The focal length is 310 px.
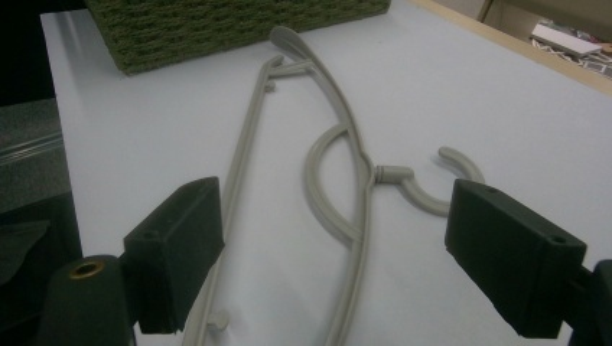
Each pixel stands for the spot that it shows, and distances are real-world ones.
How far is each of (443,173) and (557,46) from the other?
2.213m

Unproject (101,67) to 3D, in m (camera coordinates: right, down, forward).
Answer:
(-0.217, -0.115, 0.331)

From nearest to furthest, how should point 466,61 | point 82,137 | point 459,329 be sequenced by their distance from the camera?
point 459,329
point 82,137
point 466,61

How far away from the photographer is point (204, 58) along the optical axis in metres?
0.351

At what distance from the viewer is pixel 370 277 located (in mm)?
187

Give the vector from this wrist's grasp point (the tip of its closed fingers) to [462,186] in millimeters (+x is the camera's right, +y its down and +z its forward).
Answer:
(38, -4, -19)

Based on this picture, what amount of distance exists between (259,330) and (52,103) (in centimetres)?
156.2

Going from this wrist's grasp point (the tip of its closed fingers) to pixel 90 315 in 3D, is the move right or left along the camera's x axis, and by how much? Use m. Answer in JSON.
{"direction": "left", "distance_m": 0.045}

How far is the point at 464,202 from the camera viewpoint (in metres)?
0.093

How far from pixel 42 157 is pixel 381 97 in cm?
128.0

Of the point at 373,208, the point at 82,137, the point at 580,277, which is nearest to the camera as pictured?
the point at 580,277

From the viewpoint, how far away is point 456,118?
11.58 inches

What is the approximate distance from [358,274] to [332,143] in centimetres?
11.6

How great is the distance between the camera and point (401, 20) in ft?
1.451

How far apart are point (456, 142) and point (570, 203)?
92 millimetres

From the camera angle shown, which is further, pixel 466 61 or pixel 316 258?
pixel 466 61

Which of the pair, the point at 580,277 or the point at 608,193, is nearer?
the point at 580,277

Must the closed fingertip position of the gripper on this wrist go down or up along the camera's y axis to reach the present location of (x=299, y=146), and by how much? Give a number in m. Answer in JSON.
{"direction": "up", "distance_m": 0.032}

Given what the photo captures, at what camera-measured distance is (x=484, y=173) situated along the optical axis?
0.813 ft

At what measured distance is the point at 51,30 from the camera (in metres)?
0.379

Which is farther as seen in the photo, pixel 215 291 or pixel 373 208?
pixel 373 208

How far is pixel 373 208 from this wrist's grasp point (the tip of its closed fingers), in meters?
0.117

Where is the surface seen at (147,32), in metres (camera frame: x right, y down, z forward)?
(-0.155, -0.140, 0.308)

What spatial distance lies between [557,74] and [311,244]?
366 millimetres

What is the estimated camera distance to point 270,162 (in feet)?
0.811

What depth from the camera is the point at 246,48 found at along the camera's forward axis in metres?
0.369

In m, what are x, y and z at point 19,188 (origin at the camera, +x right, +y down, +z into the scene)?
(-0.930, 0.045, 1.014)
